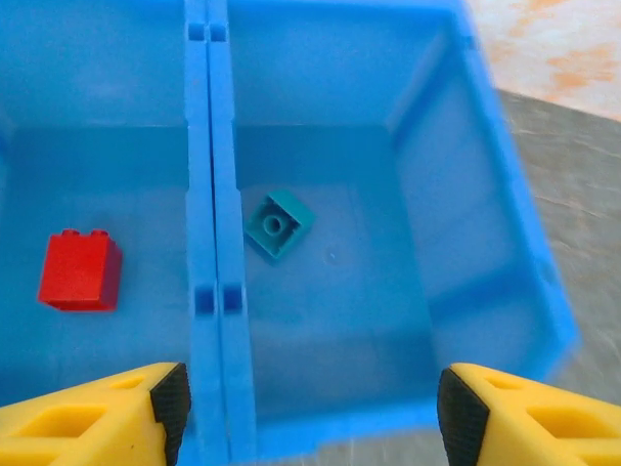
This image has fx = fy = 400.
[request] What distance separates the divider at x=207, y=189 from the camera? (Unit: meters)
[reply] It's 0.169 meters away.
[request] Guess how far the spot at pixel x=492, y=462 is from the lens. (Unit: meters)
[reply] That's 0.070 meters.
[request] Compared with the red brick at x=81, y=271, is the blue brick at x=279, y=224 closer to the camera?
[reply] nope
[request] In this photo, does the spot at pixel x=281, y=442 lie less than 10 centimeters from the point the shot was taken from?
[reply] nope
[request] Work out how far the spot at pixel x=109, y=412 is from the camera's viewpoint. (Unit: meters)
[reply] The spot at pixel x=109, y=412 sits about 0.066 meters away.
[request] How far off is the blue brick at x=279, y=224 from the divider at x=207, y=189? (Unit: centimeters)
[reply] roughly 10.6 centimeters
